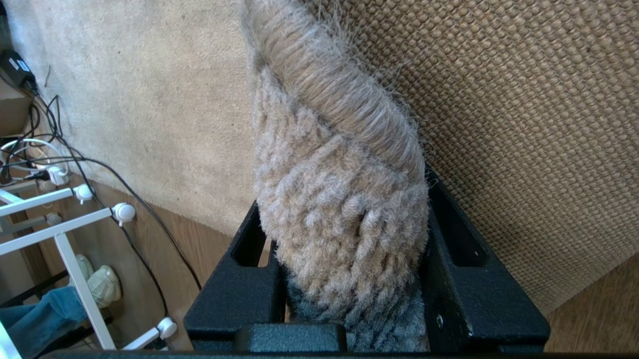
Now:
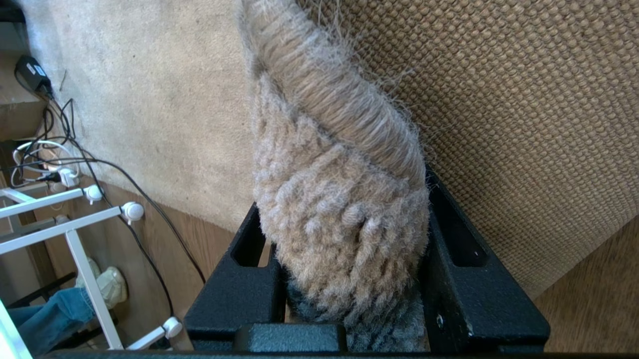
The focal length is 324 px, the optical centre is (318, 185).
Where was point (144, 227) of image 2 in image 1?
[136, 227]
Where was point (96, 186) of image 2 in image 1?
[86, 185]
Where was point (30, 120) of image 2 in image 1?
[16, 117]
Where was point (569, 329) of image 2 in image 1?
[568, 339]
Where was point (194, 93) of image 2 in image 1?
[182, 92]
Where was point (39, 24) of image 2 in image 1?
[20, 17]
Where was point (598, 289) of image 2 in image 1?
[599, 300]
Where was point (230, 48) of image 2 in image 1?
[218, 46]
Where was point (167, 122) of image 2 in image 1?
[155, 122]
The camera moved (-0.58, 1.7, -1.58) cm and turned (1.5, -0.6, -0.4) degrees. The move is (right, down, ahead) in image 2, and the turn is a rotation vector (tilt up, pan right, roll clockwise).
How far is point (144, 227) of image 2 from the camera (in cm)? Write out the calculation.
In image 1: (136, 227)
Lens distortion: small
Without the rotation = (136, 227) rotated by (-1.5, 0.6, 0.4) degrees = (139, 234)
Shift in y = 234 − 227 = 7 px, too small to triangulate
Depth ≈ 86.5 cm
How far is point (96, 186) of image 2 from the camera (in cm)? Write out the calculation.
In image 1: (86, 185)
Lens distortion: small
Without the rotation = (86, 185) rotated by (-1.5, 0.6, 0.4) degrees = (91, 192)
Shift in y = 192 − 186 = 6 px, too small to triangulate
Depth ≈ 95.8 cm
